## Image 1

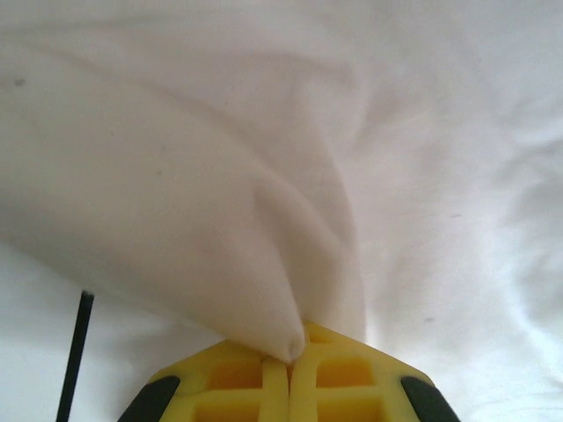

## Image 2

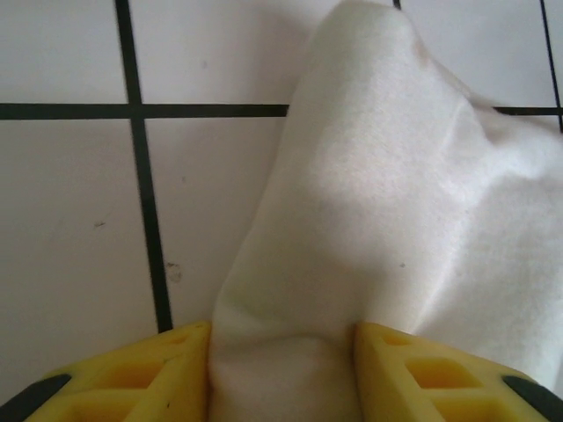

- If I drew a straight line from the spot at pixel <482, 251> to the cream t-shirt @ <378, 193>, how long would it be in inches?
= 2.3
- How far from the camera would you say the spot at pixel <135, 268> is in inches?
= 3.5
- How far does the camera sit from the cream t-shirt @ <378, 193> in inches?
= 3.9
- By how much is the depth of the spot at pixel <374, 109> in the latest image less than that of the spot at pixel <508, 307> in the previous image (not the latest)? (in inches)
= 0.8
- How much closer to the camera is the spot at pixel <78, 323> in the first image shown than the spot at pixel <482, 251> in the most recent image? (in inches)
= 0.9
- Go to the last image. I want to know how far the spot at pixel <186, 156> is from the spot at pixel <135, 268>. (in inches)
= 1.3
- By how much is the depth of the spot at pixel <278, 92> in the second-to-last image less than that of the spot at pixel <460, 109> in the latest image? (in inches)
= 1.1
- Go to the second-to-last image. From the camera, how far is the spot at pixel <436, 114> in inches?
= 4.0
